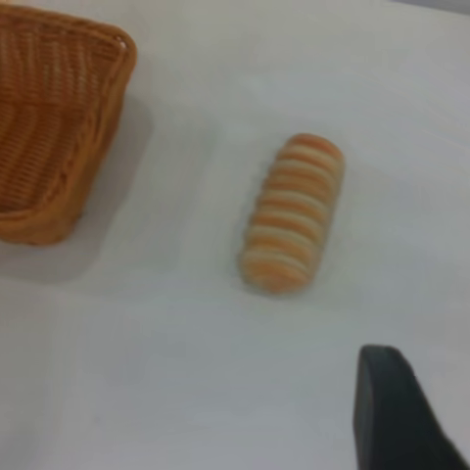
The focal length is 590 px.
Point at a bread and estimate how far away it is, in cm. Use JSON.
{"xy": [293, 211], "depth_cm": 46.8}
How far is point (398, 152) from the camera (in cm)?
54.6
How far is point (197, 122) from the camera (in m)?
0.564
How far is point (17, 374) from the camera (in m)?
0.451
